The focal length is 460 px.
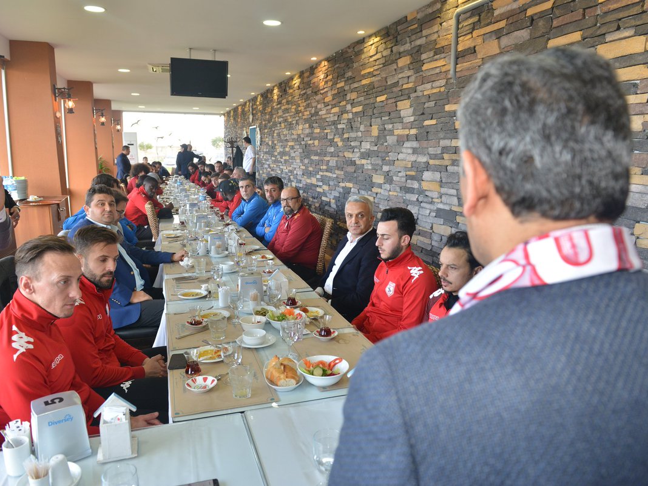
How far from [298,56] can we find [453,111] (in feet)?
13.9

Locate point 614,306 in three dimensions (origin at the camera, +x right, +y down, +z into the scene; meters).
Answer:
(0.36, 0.08, 0.56)

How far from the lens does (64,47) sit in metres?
7.36

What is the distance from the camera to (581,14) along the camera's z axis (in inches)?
117

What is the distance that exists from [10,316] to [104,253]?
99 cm

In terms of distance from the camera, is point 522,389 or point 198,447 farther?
point 198,447

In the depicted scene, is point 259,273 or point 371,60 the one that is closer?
point 259,273

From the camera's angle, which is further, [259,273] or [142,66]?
[142,66]

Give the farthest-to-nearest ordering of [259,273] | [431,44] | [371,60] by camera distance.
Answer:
[371,60], [431,44], [259,273]

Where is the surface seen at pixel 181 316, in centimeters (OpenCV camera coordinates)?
(-80, 41, 257)

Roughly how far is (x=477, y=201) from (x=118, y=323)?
127 inches

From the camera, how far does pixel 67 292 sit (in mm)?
1771

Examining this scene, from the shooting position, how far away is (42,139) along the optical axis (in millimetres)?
7439

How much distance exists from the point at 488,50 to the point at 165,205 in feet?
19.2

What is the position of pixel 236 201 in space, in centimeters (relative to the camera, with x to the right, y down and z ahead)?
(-142, -67, 741)

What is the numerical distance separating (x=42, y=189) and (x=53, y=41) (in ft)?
7.67

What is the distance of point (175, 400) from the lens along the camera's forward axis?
5.53ft

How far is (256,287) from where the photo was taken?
8.76ft

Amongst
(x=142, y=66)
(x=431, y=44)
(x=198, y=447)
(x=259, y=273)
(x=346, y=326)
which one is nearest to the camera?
(x=198, y=447)

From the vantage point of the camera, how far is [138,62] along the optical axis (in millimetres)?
8549

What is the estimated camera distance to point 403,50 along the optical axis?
17.1 feet

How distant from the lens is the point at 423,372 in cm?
55

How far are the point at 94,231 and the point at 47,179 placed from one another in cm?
603
